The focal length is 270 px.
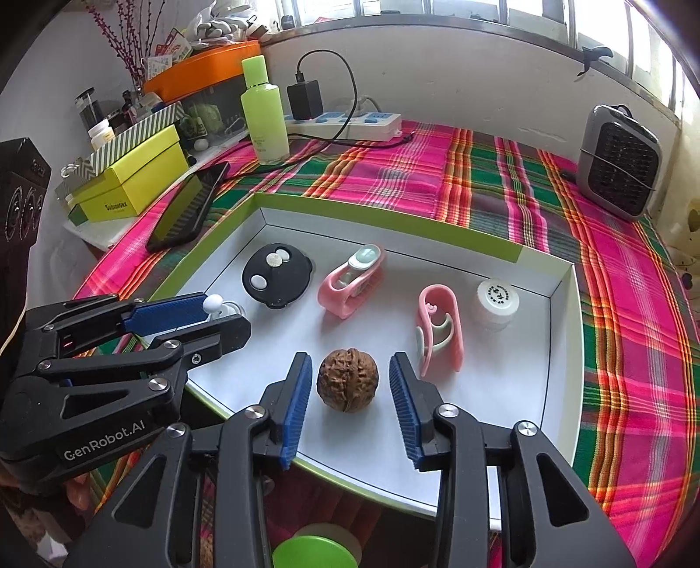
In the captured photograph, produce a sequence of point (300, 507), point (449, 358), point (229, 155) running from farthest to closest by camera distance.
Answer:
point (229, 155), point (449, 358), point (300, 507)

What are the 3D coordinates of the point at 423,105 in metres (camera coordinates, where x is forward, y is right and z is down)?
(0.421, 0.148, -0.369)

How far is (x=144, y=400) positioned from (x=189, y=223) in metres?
0.23

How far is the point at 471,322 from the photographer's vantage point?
14.7 cm

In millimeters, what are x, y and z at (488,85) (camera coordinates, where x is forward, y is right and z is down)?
(333, 258, -382)

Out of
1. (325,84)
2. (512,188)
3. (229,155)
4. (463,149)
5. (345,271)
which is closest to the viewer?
(345,271)

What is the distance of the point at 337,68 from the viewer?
0.42 meters

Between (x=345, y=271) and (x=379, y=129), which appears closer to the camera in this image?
(x=345, y=271)

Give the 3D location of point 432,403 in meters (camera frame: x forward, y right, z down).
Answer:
(0.083, 0.029, 0.038)

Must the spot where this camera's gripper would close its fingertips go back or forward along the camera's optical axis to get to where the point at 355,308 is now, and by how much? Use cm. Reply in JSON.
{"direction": "forward", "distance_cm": 3.0}

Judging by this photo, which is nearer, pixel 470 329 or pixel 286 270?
pixel 470 329

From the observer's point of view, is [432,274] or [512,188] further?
[512,188]

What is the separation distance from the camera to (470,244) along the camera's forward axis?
0.497ft

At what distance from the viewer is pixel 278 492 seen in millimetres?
102

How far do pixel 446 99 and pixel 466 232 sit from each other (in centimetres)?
43.0

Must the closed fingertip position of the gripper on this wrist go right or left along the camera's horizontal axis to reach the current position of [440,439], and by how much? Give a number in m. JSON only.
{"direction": "right", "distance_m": 0.027}

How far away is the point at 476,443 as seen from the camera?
0.06 m

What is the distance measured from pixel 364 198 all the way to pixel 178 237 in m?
0.19

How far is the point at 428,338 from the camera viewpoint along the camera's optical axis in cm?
12.7

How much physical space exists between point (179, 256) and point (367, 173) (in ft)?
0.69

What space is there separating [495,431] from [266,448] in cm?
7.2

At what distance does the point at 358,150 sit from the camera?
318mm

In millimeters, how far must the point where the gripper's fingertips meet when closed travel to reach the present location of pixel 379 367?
19

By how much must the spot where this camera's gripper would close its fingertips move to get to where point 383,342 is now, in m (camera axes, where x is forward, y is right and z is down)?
(0.018, 0.019, -0.009)

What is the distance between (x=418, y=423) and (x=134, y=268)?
0.31 metres

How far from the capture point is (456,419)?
73 millimetres

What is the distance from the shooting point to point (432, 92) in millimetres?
392
